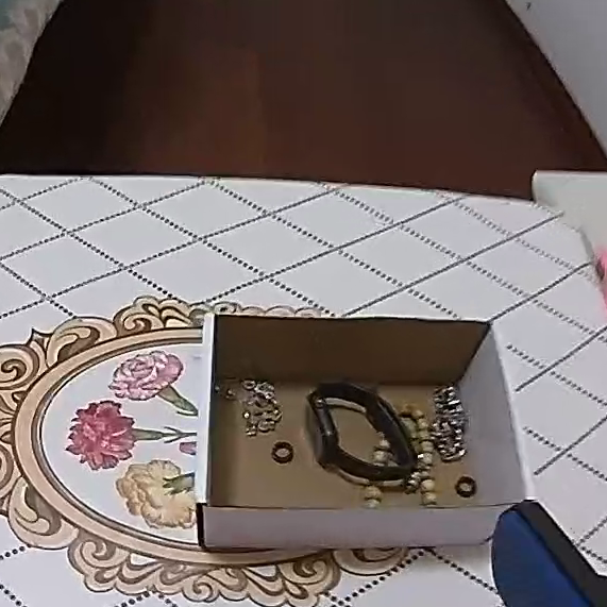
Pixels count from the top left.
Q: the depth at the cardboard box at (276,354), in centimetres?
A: roughly 40.6 centimetres
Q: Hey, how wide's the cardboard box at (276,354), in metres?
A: roughly 0.135 metres
